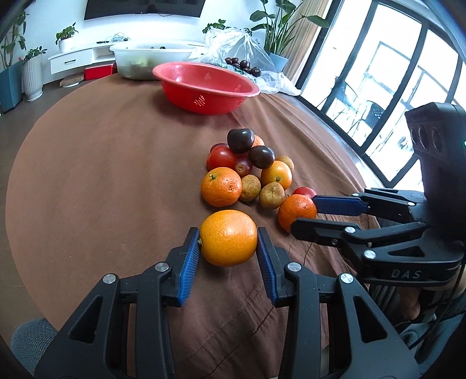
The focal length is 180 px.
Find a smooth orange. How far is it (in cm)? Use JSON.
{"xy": [228, 238], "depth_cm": 10.1}
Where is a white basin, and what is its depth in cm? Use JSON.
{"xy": [151, 57], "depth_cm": 28.0}
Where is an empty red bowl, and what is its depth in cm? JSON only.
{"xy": [205, 83], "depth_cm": 35.0}
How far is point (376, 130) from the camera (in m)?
1.53
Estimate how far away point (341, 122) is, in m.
2.03
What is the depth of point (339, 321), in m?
0.05
